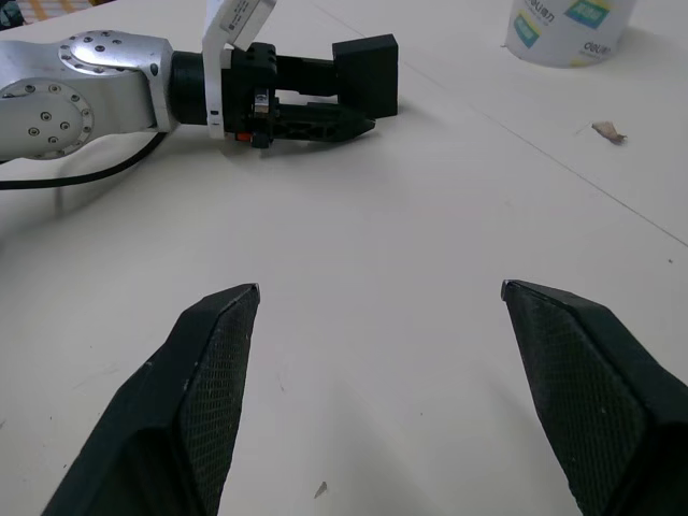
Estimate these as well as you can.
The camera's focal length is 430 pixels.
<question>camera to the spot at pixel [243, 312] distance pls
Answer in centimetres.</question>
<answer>The depth is 9.1 cm.</answer>
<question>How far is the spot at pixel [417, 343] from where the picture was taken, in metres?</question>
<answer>Estimated at 0.206 m.</answer>
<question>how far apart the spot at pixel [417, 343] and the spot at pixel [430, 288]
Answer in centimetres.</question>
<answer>Close to 3.4 cm.</answer>
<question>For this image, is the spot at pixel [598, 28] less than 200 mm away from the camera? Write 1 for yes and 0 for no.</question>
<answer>0</answer>
